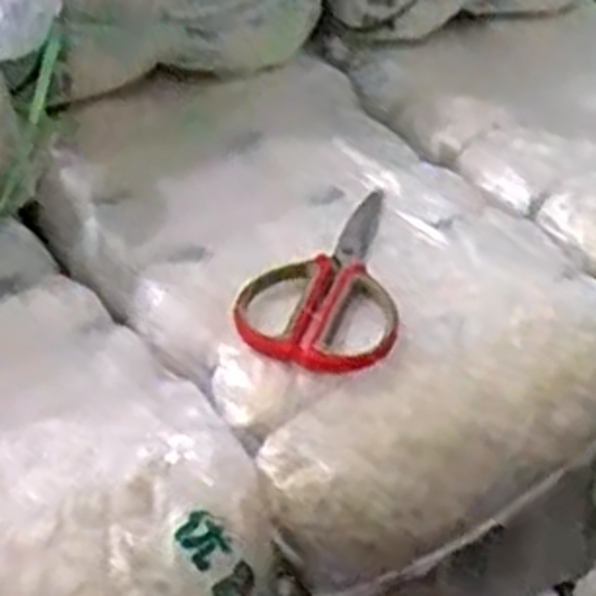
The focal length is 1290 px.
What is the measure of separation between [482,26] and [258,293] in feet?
1.398

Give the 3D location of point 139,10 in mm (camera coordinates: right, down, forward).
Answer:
(-117, -212, 947)

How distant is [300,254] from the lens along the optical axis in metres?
0.815

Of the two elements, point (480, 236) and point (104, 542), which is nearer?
point (104, 542)

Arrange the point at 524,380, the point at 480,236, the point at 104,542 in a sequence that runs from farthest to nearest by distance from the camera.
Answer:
the point at 480,236, the point at 524,380, the point at 104,542

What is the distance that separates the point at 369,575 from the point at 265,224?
0.786 ft

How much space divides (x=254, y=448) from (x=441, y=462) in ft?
0.372

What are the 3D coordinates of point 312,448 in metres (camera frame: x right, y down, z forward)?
(0.008, 0.086, 0.734)

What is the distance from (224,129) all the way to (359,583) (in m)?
0.352

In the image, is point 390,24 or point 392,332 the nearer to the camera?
point 392,332

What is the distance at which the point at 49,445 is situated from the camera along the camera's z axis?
28.61 inches

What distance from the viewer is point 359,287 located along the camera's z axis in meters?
0.799

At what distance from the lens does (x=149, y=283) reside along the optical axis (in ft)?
2.679

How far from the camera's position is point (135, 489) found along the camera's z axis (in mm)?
702

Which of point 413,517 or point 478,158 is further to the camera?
point 478,158

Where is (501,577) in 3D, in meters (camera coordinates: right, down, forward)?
(0.165, 0.227, 1.045)

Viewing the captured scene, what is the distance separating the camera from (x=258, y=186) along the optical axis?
0.890 metres

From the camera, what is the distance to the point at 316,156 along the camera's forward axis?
911 mm

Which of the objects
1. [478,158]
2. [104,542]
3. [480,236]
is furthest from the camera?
[478,158]

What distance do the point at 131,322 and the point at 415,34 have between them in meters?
0.389

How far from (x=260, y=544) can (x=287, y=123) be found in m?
0.359

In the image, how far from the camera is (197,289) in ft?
2.652

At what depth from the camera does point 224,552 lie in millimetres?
688
